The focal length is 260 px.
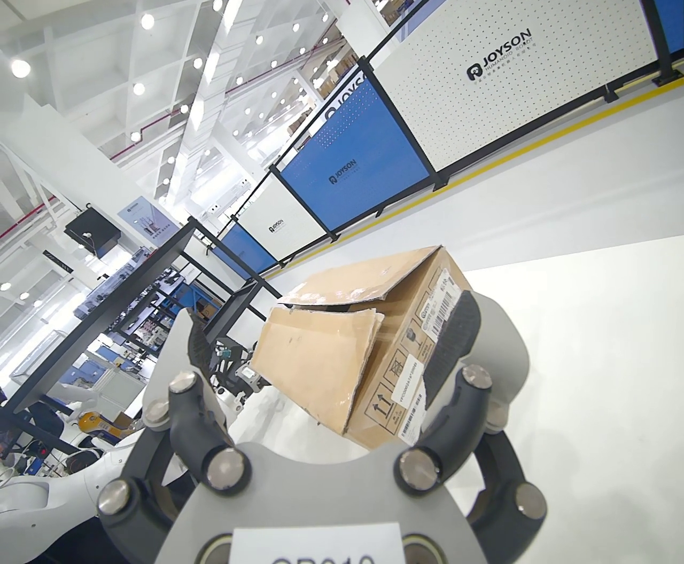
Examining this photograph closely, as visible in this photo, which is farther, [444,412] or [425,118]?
[425,118]

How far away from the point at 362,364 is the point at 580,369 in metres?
0.233

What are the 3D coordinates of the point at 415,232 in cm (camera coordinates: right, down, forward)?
(68.5, -39.2, 202.1)

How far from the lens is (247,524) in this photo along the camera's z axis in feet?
0.159

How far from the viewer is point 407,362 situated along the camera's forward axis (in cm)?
27.0

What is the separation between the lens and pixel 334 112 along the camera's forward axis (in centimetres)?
218.0

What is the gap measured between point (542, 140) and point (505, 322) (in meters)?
2.281

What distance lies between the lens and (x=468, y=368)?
0.074 metres

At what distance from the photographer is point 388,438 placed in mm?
248

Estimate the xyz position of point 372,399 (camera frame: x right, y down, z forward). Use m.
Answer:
(0.042, 0.110, 0.244)

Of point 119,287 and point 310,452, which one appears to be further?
point 119,287

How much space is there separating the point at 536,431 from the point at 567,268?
22.2 centimetres

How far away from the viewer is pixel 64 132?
266.2 centimetres

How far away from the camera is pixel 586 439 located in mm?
213

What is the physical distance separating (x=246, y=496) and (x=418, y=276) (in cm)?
27.9

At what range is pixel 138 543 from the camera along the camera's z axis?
2.08 inches

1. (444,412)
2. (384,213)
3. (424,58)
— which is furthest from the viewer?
(384,213)
